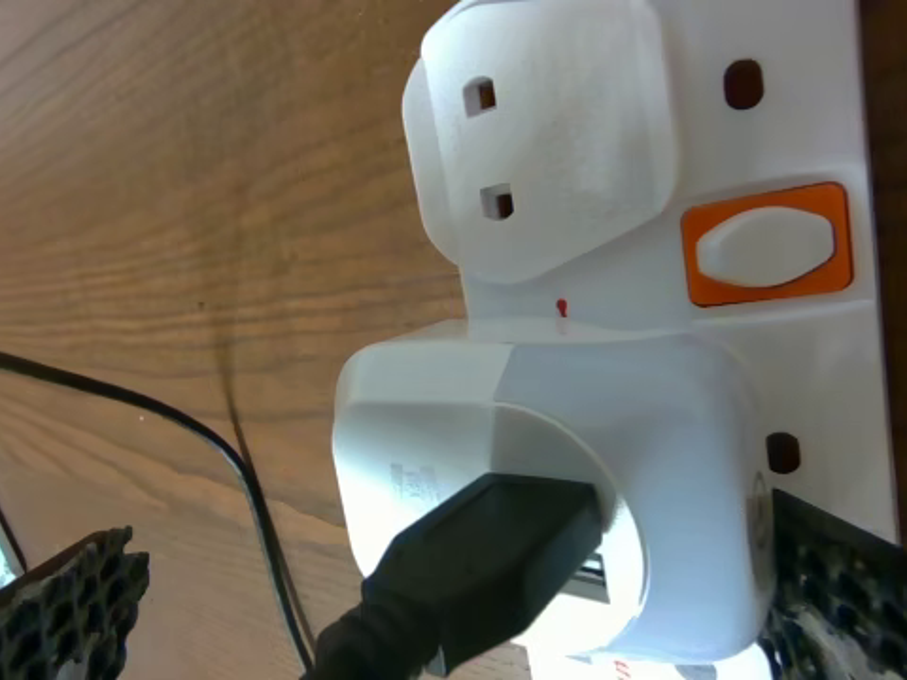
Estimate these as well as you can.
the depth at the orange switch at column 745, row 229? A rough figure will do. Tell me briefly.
Looks like 9 cm.
